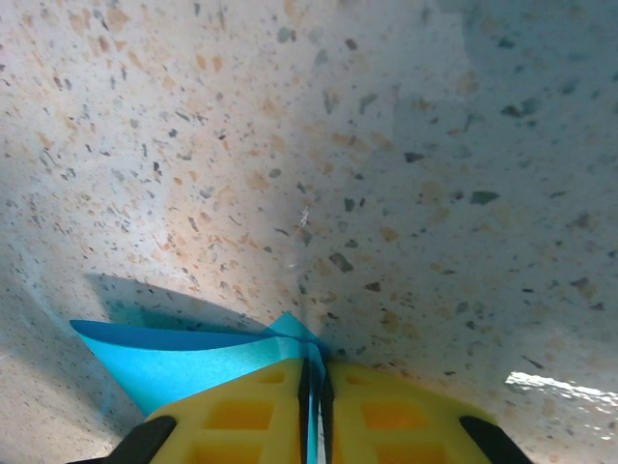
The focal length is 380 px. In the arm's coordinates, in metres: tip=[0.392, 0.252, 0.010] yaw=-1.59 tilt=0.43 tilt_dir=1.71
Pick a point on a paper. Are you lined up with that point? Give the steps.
Paper: pixel (193, 356)
Where the gripper would land: (316, 376)
Offset right in the image ≈ -0.035 m
Offset up in the image ≈ -0.004 m
Image right, in the arm's axes = (cos(yaw), sin(yaw)) = (cos(-1.59), sin(-1.59)) = (-0.019, -1.000)
Image up, in the arm's axes = (-sin(yaw), cos(yaw)) = (1.000, -0.019)
Move = offset right × image right + offset up × image up = -0.035 × (-0.019, -1.000) + (-0.004) × (1.000, -0.019) = (-0.003, 0.035) m
Target = tip + move = (0.392, 0.252) + (-0.003, 0.035) = (0.389, 0.287) m
Length of the move = √((-0.003)² + 0.035²) = 0.035 m
Lined up (within 0.02 m)? 0.035 ≥ 0.02, so no
